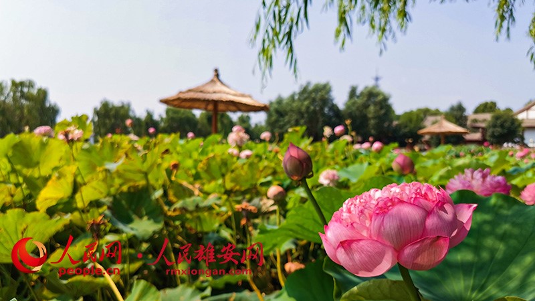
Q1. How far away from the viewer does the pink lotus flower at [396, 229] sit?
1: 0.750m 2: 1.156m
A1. 1: 0.750m

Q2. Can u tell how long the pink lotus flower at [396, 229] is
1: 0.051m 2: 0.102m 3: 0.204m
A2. 3: 0.204m

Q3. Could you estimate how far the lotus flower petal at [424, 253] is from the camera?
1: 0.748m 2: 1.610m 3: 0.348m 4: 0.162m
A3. 1: 0.748m

